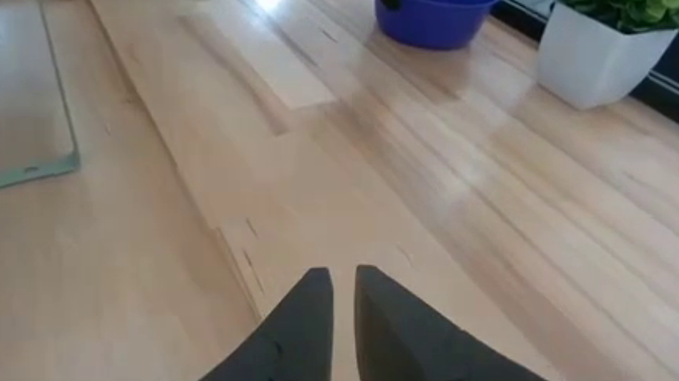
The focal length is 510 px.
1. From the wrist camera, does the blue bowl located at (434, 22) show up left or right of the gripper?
Right!
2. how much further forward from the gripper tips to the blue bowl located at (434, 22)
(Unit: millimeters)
Something like 374 mm.
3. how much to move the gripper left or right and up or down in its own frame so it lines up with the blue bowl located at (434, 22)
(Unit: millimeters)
Move the gripper 109 mm to the right and 50 mm up.
